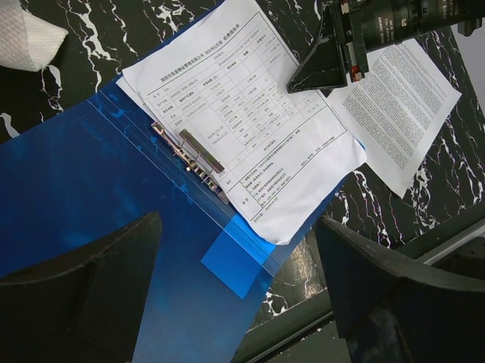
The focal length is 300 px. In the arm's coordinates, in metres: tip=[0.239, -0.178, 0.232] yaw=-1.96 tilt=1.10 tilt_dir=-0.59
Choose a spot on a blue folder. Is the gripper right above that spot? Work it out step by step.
Blue folder: at (93, 168)
Going straight down, the gripper lands at: (173, 233)
Gap right in the picture ≈ -0.092 m
Gap up in the picture ≈ 0.071 m
Picture right, in the arm's axes = (cos(yaw), sin(yaw)) = (cos(-1.96), sin(-1.96)) = (-0.379, -0.925)
Picture up, in the arm's axes = (-sin(yaw), cos(yaw)) = (0.925, -0.379)
Move = gap right * picture right + gap up * picture up = -0.092 * (-0.379, -0.925) + 0.071 * (0.925, -0.379) = (0.101, 0.058) m
New position = tip + move = (0.239, -0.178) + (0.101, 0.058) = (0.340, -0.120) m
Distance to move = sqrt(0.101^2 + 0.058^2) = 0.116 m
Lined up (within 0.02 m)? 0.116 >= 0.02, so no
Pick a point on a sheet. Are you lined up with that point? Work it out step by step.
Sheet: at (214, 83)
Going straight down, the gripper lands at: (173, 233)
Gap right in the picture ≈ 0.044 m
Gap up in the picture ≈ 0.202 m
Picture right, in the arm's axes = (cos(yaw), sin(yaw)) = (cos(-1.96), sin(-1.96)) = (-0.379, -0.925)
Picture up, in the arm's axes = (-sin(yaw), cos(yaw)) = (0.925, -0.379)
Move = gap right * picture right + gap up * picture up = 0.044 * (-0.379, -0.925) + 0.202 * (0.925, -0.379) = (0.170, -0.117) m
New position = tip + move = (0.239, -0.178) + (0.170, -0.117) = (0.409, -0.295) m
Distance to move = sqrt(0.170^2 + (-0.117)^2) = 0.206 m
Lined up (within 0.02 m)? 0.206 >= 0.02, so no
